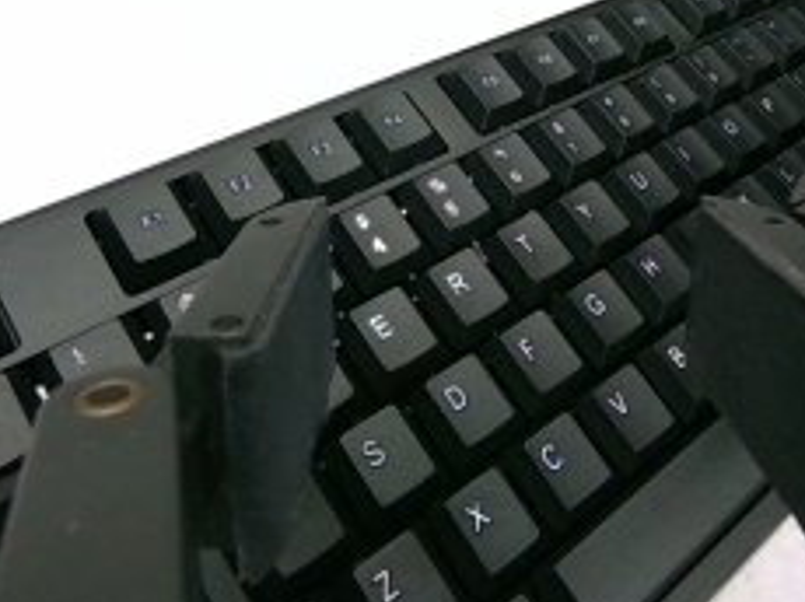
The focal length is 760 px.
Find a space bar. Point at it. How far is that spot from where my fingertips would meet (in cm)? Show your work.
Where the fingertips would meet: pixel (516, 254), depth ≈ 11.4 cm
Space bar: pixel (645, 544), depth ≈ 13.9 cm
Ahead = object depth − fingertip depth = 13.9 − 11.4 = 2.5 cm
Right of the fingertips ≈ 2.6 cm
Down from the fingertips ≈ 5.5 cm
Total distance = √(ahead² + right² + down²) = √(2.5² + 2.6² + 5.5²) = 6.6 cm
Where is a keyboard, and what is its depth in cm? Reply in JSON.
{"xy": [537, 491], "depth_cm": 13.9}
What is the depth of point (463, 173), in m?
0.17
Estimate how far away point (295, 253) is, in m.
0.09
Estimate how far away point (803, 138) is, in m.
0.21
